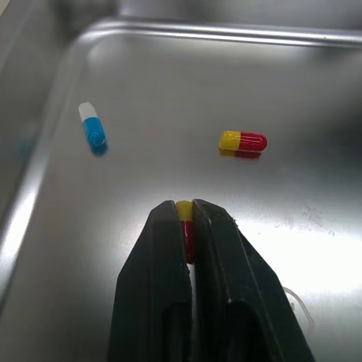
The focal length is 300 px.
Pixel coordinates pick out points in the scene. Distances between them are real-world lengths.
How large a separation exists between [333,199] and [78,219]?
3.54 inches

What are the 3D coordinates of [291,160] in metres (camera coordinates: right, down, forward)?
(0.042, -0.008, 0.117)

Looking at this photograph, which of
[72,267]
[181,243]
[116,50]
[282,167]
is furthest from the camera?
[116,50]

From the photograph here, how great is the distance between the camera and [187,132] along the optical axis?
0.121 meters

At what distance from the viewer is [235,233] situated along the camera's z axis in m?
0.077

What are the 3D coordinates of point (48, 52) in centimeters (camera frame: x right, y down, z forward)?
(-5.8, -5.7, 12.6)

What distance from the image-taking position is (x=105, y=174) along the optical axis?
0.110 metres

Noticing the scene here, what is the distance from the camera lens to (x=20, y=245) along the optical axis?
0.095 meters

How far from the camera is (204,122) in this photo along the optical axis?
0.408 ft

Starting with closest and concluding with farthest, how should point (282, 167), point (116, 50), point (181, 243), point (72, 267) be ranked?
point (181, 243) < point (72, 267) < point (282, 167) < point (116, 50)

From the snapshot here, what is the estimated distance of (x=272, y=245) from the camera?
0.100 meters

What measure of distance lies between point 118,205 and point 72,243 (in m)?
0.020

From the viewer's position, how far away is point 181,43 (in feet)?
0.484

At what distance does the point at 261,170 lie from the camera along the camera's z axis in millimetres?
114

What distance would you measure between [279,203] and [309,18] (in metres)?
0.101

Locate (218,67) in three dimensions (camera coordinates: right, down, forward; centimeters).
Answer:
(1.7, -5.3, 14.0)

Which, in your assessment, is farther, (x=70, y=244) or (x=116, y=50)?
(x=116, y=50)

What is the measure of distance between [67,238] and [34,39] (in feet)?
0.279

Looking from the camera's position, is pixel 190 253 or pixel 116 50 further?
pixel 116 50

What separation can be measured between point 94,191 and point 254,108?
75 millimetres

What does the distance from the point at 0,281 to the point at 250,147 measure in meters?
0.097

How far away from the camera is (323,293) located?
93mm

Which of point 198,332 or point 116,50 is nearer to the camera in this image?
point 198,332
